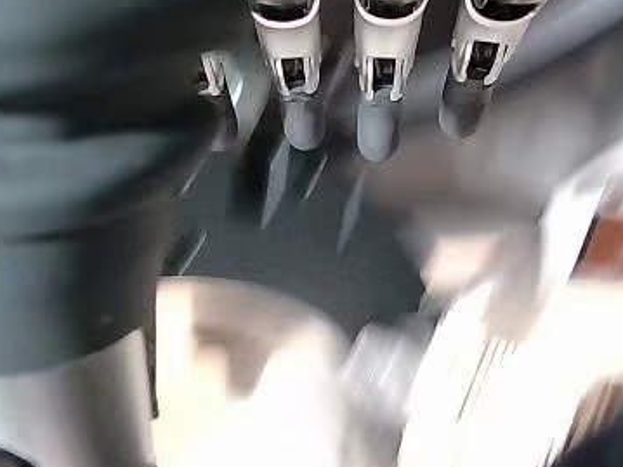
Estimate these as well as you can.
depth of pixel (72, 254)
Measure in cm. Digits only.
=> 5.9
Could you check which is nearer to the camera, pixel (125, 434) or pixel (370, 80)?
=> pixel (125, 434)
How far is pixel (125, 434) located from pixel (406, 49) (cm)? Digits only.
=> 11.3
quick q: pixel (63, 394) under 3 centimeters from the cam? (Y/N)
=> N
How much is the distance from pixel (63, 394) to pixel (505, 58) (cm)? Digits only.
=> 12.5
Estimate the camera's range to pixel (505, 58). Measure in cm. Digits only.
=> 14.0
